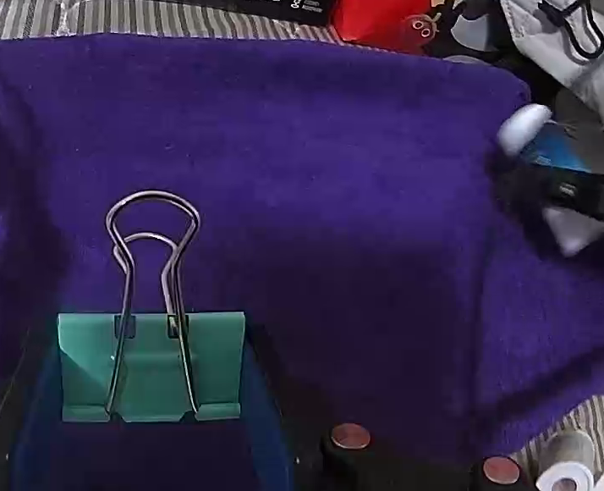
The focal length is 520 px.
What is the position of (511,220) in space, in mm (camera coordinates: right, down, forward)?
(129, -12, 298)

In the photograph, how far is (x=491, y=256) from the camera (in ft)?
0.900

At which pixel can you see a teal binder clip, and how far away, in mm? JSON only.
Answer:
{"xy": [149, 366], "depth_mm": 108}

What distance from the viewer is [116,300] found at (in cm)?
17.7

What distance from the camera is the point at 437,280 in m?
0.248

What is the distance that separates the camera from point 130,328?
10.5cm

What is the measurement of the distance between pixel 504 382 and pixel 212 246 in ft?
0.500

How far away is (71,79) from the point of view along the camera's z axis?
197 millimetres

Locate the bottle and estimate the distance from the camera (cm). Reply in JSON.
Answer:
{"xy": [531, 129], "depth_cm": 25.6}

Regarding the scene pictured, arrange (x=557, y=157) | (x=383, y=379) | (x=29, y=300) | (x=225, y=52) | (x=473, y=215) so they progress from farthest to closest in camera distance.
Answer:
(x=473, y=215), (x=557, y=157), (x=225, y=52), (x=383, y=379), (x=29, y=300)

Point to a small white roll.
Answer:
(573, 489)

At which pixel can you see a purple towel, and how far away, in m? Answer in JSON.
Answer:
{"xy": [243, 168], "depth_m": 0.236}

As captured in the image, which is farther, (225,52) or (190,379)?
(225,52)

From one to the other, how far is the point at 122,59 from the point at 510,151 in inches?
8.05

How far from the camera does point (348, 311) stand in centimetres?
21.7

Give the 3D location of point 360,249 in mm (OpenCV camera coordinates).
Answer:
(27, 2, 238)

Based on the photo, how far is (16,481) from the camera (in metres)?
0.067

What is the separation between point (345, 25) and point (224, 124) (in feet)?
0.509

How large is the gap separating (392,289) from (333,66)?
120 mm

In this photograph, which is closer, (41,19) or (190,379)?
(190,379)

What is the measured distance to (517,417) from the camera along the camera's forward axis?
0.223 meters
